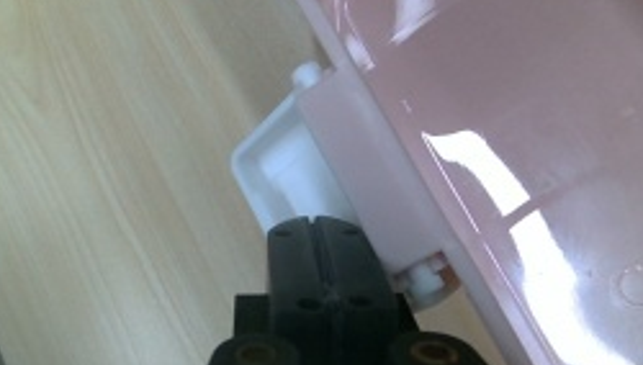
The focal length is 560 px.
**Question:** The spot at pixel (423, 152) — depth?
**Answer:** Around 20.9 cm.

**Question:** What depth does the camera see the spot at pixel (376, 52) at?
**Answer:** Around 21.9 cm.

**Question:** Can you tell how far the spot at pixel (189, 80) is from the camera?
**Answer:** Around 23.5 cm.

